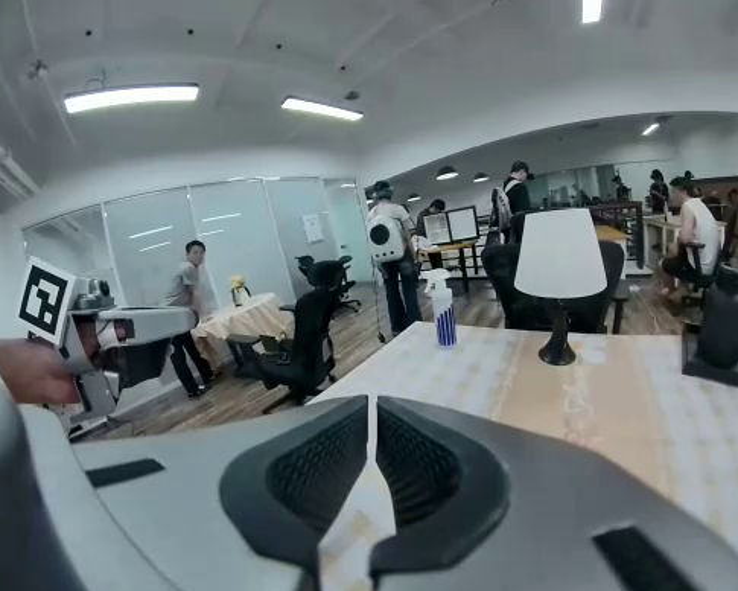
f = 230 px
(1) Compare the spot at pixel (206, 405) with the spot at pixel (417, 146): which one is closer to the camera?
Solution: The spot at pixel (206, 405).
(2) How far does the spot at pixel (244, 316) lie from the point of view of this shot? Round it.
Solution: About 2.1 m.
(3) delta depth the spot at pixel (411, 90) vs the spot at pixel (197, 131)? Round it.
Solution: About 0.7 m.
